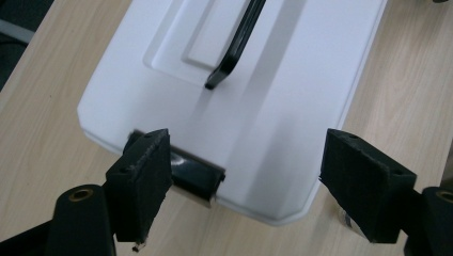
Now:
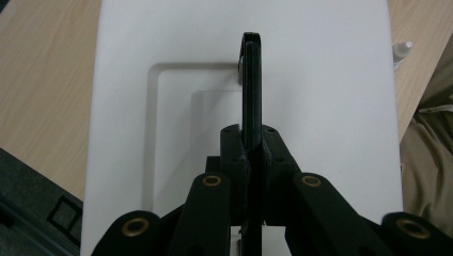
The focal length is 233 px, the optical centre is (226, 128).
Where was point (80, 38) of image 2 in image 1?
[39, 185]
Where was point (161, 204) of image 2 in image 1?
out of view
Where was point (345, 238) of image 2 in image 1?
on the gripper
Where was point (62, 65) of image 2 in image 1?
[20, 218]
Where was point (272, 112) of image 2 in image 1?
out of view
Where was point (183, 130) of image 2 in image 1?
out of view
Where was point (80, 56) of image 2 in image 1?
[39, 205]
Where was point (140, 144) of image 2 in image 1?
out of view
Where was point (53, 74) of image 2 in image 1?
[11, 229]
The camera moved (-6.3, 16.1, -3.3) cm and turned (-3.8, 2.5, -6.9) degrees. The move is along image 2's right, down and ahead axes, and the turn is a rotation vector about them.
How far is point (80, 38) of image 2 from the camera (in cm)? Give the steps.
In image 1: (39, 185)
Lens distortion: small
Without the rotation = (39, 185) rotated by (3.8, -2.5, 6.9) degrees = (19, 147)
Shift in y = 147 - 38 = 109 px
Pixels from centre = 147 - 128 = 19 px
Depth = (focal length * move down - pixels from centre * move ahead) / shift = (233 * 16.1 - 19 * (-3.3)) / 109 = (3751.3 - (-62.7)) / 109 = 3814 / 109 = 35.0 cm
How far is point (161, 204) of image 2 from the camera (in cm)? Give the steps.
In image 1: out of view, so can't triangulate
Estimated depth ~ 12.8 cm
